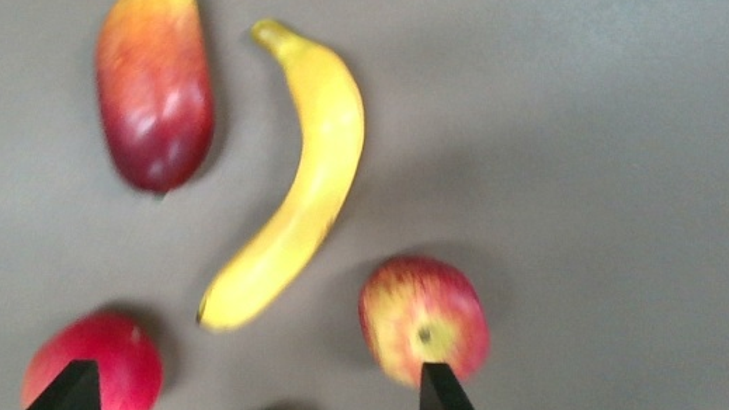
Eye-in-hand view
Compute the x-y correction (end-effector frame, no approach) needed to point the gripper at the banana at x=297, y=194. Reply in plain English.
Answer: It needs 1.2 centimetres to the right and 4.3 centimetres up.
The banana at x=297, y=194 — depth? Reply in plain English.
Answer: 31.3 centimetres.
